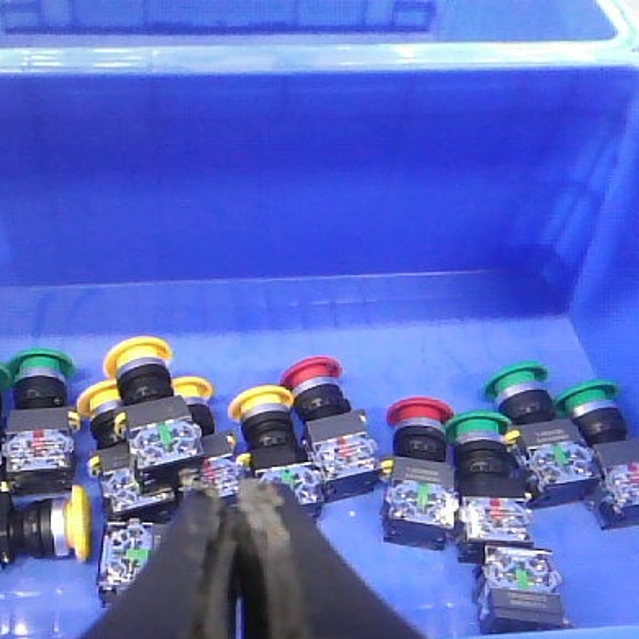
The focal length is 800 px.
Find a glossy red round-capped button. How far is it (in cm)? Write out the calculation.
Pixel: (420, 405)
Edges: (386, 412), (450, 408)
Size in the image = √((450 - 386)² + (412 - 408)²) = 64 px
Physical size ≈ 3.5 cm
Distance from the camera = focal length · physical size / size in the image = 800 · 3.5 / 64 = 43.8 cm
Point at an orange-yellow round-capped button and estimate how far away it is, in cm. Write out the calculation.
Pixel: (136, 348)
Edges: (103, 363), (167, 344)
Size in the image = √((167 - 103)² + (363 - 344)²) = 67 px
Physical size ≈ 3.6 cm
Distance from the camera = focal length · physical size / size in the image = 800 · 3.6 / 67 = 43.0 cm
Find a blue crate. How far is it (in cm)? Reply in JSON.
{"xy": [435, 225], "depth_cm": 51.8}
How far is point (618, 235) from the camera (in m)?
0.47
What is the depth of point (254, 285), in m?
0.54
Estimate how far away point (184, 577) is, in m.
0.09
